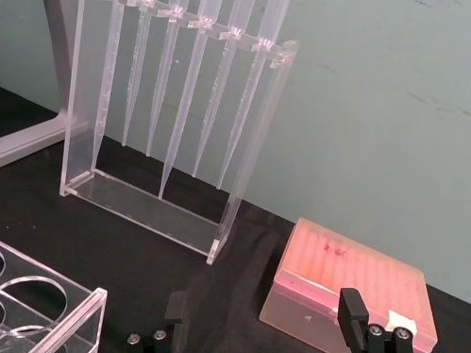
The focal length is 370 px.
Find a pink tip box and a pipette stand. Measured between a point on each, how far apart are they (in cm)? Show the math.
Pink tip box: pixel (322, 260), depth ≈ 28.6 cm
Pipette stand: pixel (139, 206), depth ≈ 35.5 cm
Gap across the image ≈ 16.3 cm
Depth gap = 35.5 − 28.6 = 6.9 cm
Straight-line distance = √(gap across the image² + depth gap²) = √(16.3² + 6.9²) = 17.7 cm
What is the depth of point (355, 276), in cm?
28.2
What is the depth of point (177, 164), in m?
0.80
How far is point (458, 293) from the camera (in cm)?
71.5
